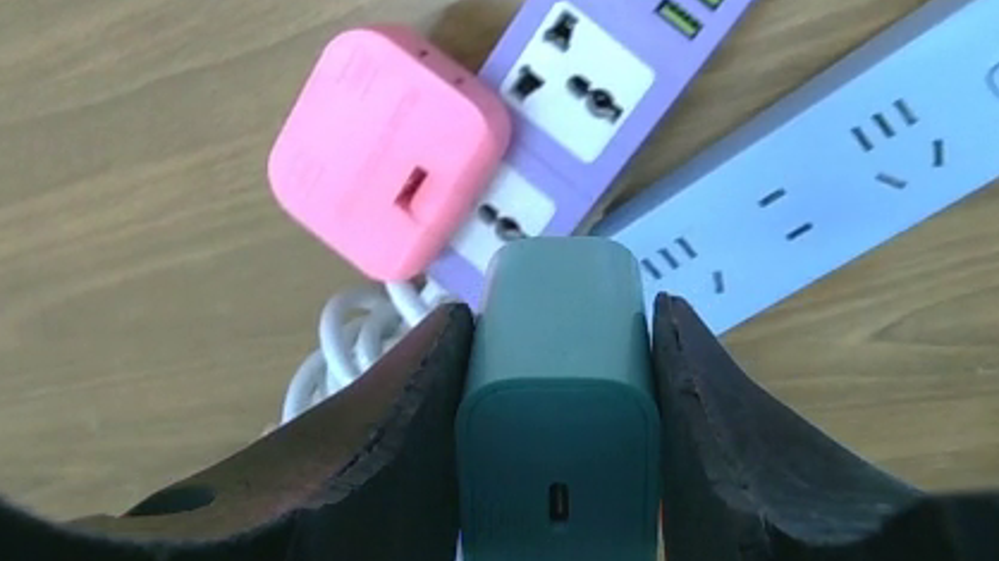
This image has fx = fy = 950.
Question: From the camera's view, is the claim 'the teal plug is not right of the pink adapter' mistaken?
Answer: yes

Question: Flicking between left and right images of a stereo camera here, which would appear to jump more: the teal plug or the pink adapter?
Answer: the teal plug

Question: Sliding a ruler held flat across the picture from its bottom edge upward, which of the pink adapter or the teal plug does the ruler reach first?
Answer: the teal plug

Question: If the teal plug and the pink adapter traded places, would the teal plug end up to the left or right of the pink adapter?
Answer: left

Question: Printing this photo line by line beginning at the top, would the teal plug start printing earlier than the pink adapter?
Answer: no

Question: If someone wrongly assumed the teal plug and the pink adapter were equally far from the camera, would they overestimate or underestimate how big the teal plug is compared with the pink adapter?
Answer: overestimate

